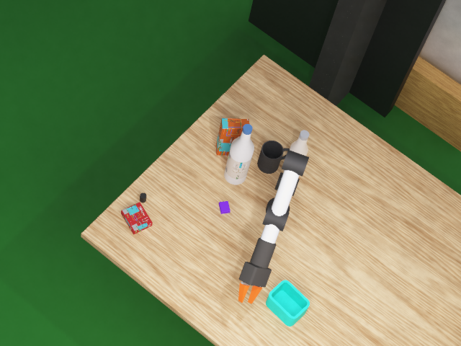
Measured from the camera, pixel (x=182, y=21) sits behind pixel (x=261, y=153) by one hundred forty-three centimetres.
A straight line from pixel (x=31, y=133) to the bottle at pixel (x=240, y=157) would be one hundred forty-six centimetres long.
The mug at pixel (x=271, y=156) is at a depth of three hundred thirty-five centimetres.
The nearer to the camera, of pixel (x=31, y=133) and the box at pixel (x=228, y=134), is the box at pixel (x=228, y=134).
